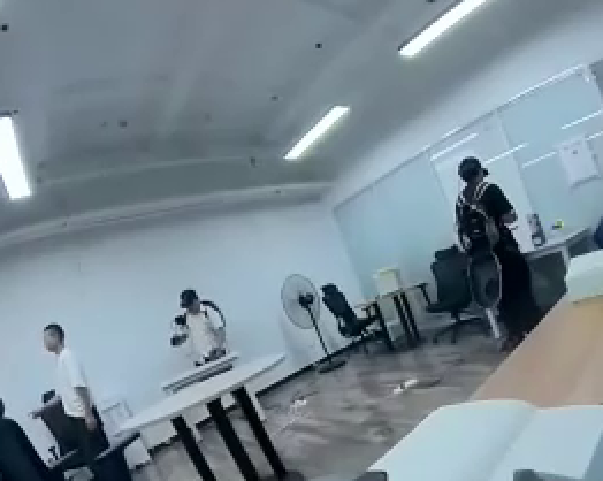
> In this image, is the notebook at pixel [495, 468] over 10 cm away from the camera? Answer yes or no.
Yes
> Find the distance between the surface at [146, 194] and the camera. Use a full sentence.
The surface at [146, 194] sits 464.3 cm from the camera.
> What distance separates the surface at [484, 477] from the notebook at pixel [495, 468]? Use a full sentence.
In the real scene, the surface at [484, 477] and the notebook at pixel [495, 468] are separated by 1.4 cm, point to point.
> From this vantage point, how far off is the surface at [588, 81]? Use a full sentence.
The surface at [588, 81] lies at roughly 257.5 cm from the camera.
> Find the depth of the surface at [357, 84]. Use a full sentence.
The z-distance from the camera to the surface at [357, 84] is 450.0 cm.
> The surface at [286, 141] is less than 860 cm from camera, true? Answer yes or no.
Yes
